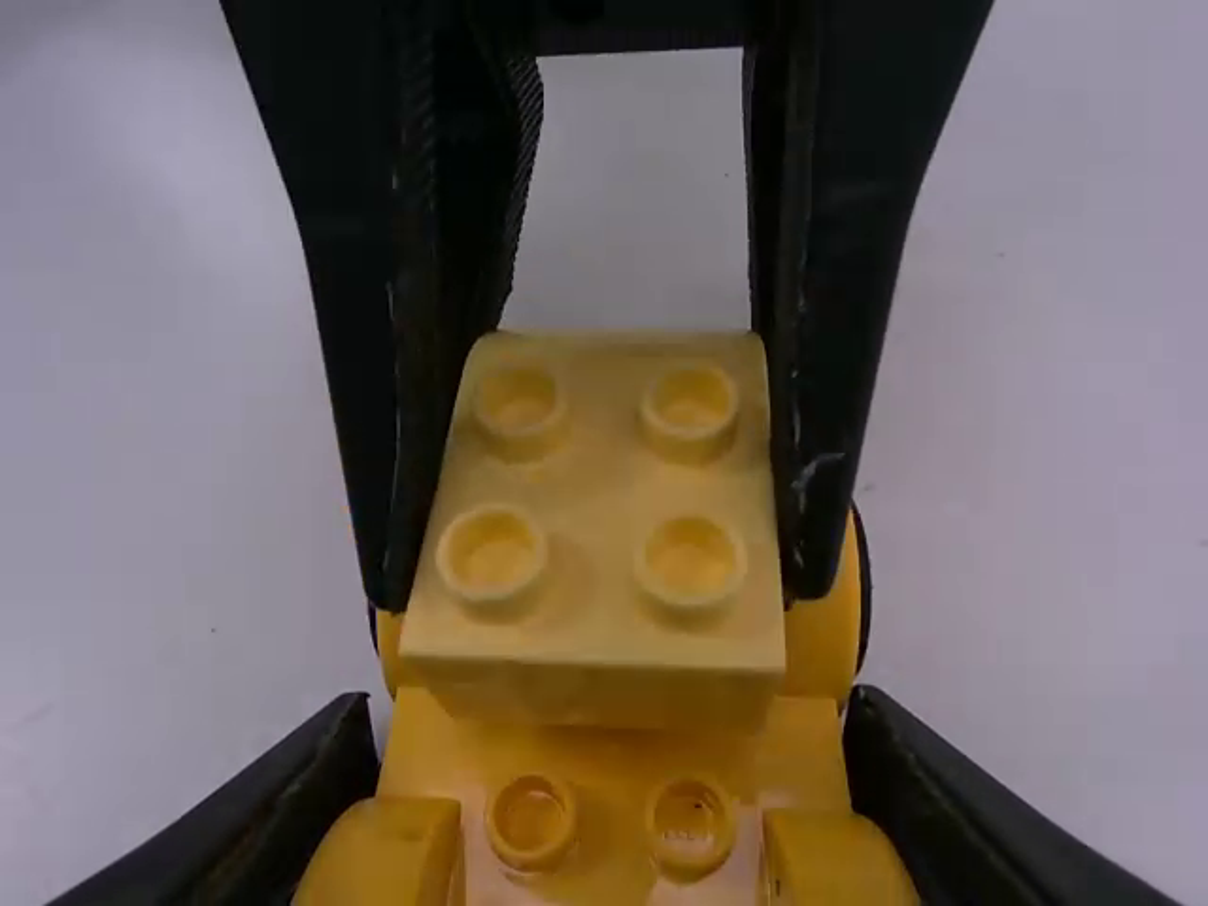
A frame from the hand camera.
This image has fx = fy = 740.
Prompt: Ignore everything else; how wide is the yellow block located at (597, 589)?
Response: 3.2 centimeters.

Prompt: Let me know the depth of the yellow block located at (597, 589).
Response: 6.6 centimeters.

